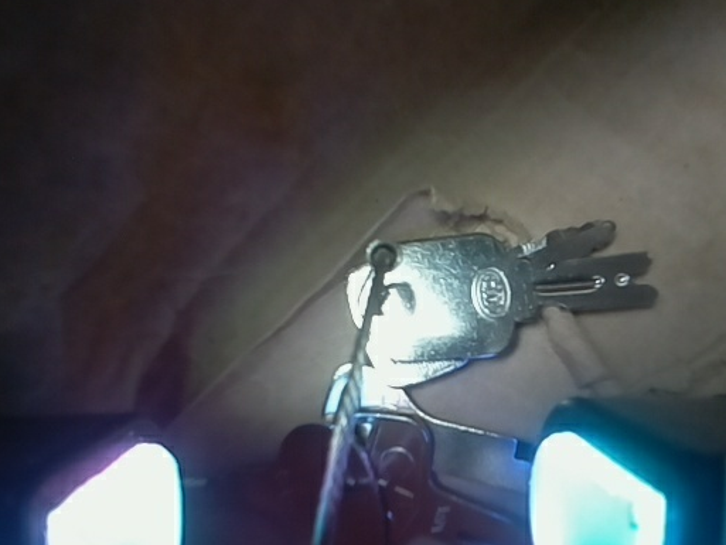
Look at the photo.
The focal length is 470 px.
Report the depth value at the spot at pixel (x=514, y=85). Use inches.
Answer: Roughly 4.1in from the viewpoint.
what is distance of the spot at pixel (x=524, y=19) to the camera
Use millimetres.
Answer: Roughly 104mm from the viewpoint.
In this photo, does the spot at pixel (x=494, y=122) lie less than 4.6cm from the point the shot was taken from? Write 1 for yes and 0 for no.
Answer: 0
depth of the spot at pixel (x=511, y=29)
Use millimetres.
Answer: Looks like 104mm.
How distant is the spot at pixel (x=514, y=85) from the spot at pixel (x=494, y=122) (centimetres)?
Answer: Estimated: 0.9cm.
